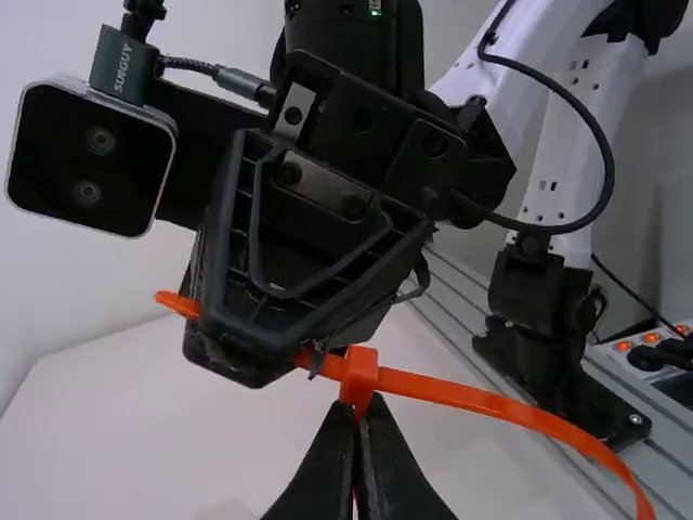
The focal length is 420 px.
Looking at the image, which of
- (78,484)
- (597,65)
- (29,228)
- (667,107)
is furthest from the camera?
(667,107)

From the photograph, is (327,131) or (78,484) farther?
(78,484)

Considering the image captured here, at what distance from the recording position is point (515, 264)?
0.399 metres

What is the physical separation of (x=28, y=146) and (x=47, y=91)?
0.018 m

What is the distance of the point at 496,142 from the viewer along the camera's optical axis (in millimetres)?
258

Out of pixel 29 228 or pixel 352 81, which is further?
pixel 29 228

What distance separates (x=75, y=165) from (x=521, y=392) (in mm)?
472

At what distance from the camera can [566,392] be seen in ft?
1.412

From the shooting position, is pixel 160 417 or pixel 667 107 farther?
pixel 667 107

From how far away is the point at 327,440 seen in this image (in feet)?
0.234

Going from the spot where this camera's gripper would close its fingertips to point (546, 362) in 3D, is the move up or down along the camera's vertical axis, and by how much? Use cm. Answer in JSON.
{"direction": "down", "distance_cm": 6.3}

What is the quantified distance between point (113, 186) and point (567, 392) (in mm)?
445

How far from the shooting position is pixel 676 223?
4.131 feet

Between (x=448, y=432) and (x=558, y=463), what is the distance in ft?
0.370

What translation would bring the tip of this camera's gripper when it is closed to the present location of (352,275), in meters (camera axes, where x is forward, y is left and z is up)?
(0.013, 0.001, 0.032)

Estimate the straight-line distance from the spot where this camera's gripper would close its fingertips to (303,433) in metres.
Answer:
0.459

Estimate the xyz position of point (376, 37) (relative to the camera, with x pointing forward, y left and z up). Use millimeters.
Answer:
(194, -9, 105)

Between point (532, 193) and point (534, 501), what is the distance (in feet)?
0.930

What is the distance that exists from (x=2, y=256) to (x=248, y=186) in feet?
2.805

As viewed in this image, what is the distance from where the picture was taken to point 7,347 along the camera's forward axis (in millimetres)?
767

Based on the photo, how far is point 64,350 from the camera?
0.828m

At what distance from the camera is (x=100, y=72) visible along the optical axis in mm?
131

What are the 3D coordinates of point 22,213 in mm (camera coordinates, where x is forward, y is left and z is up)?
(719, 574, 86)

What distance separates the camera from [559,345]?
1.335 feet

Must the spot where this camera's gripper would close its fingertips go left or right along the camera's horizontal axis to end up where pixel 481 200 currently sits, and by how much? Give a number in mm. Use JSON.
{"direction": "right", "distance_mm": 71}

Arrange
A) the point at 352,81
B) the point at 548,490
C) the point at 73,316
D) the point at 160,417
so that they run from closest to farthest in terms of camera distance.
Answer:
the point at 352,81 < the point at 548,490 < the point at 160,417 < the point at 73,316

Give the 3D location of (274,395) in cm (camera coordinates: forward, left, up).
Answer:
(58.7, 11.3, -18.3)
